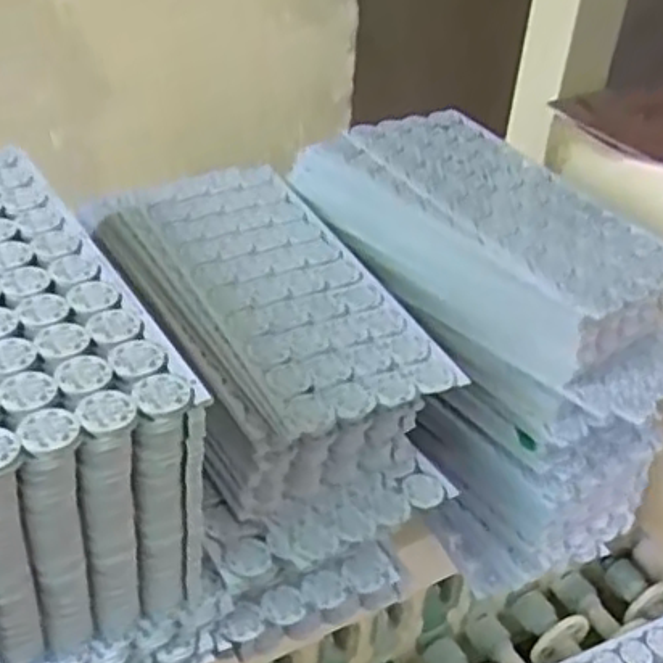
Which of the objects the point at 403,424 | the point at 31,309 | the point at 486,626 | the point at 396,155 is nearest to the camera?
the point at 31,309

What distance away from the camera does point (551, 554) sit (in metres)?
0.457

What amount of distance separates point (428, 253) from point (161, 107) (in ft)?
1.204

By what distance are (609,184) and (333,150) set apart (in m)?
0.150

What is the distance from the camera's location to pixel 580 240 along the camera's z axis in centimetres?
43.6

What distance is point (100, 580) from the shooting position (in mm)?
324

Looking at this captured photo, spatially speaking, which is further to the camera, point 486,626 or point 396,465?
point 486,626

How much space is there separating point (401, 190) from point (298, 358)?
125 millimetres

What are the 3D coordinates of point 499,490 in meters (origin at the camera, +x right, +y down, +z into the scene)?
(0.085, 0.080, 0.467)

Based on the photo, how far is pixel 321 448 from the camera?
377 millimetres

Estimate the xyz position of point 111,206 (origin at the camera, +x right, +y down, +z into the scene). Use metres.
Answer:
(-0.113, -0.064, 0.471)

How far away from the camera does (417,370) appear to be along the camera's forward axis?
38.1 centimetres

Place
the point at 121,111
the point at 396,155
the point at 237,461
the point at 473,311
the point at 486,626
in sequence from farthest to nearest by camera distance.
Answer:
the point at 121,111 → the point at 486,626 → the point at 396,155 → the point at 473,311 → the point at 237,461

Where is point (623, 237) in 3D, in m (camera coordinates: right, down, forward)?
(0.137, -0.044, 0.442)

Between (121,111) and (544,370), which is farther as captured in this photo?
(121,111)

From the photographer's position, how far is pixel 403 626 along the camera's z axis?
1.696ft

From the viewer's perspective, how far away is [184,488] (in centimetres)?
30.9

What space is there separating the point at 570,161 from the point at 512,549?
0.763ft

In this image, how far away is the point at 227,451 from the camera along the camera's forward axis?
36.1cm

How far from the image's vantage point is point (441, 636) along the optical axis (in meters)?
0.555

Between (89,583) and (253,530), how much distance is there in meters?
0.073

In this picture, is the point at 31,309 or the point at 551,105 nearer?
the point at 31,309

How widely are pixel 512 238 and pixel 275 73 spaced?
388 mm
